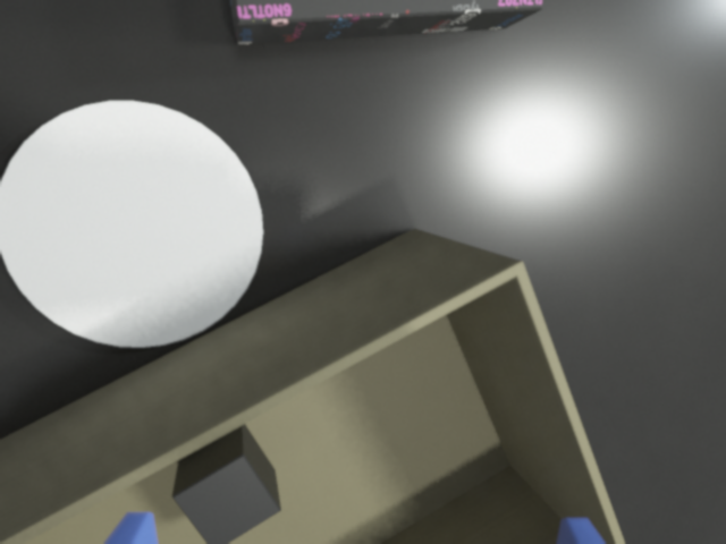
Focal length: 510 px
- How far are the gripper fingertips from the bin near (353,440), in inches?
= 5.5
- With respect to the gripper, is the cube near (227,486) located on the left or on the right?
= left
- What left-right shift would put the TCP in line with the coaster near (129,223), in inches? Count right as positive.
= -3.3
